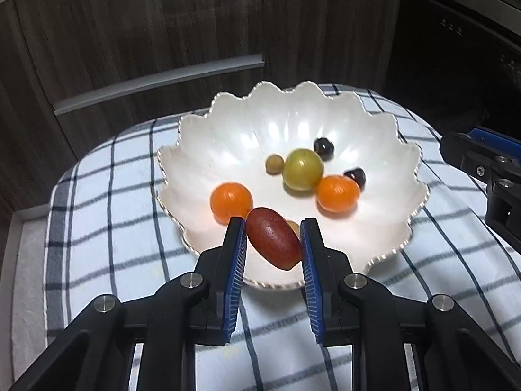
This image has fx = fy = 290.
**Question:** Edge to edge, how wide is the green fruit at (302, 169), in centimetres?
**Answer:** 4.4 cm

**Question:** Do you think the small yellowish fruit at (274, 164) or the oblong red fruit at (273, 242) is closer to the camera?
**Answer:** The oblong red fruit

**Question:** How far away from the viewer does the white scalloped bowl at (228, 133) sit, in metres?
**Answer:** 0.373 m

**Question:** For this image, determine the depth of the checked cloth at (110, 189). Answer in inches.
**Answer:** 13.2 in

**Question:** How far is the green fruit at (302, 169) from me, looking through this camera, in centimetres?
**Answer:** 30.8 cm

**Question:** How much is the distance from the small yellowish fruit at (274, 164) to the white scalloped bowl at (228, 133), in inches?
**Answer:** 3.0 in

